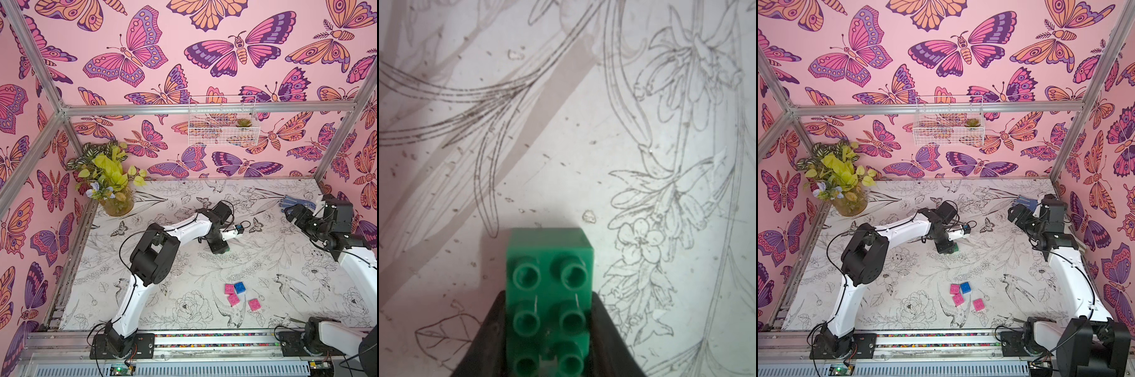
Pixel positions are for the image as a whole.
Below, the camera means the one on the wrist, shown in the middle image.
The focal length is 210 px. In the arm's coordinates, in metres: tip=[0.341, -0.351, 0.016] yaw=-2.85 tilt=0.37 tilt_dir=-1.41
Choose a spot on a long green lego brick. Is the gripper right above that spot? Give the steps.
Long green lego brick: at (550, 286)
Where the gripper would land: (548, 303)
Offset right in the image ≈ -0.001 m
Offset up in the image ≈ 0.017 m
Image right, in the arm's axes = (cos(yaw), sin(yaw)) = (cos(-2.85), sin(-2.85)) = (-0.958, -0.287)
Image up, in the arm's axes = (-sin(yaw), cos(yaw)) = (0.287, -0.958)
Move = offset right × image right + offset up × image up = -0.001 × (-0.958, -0.287) + 0.017 × (0.287, -0.958) = (0.006, -0.016) m
Goal = tip + move = (0.341, -0.351) + (0.006, -0.016) = (0.347, -0.367) m
Length of the move = √(0.006² + (-0.016)²) = 0.017 m
Lined up (within 0.02 m)? 0.017 < 0.02, so yes
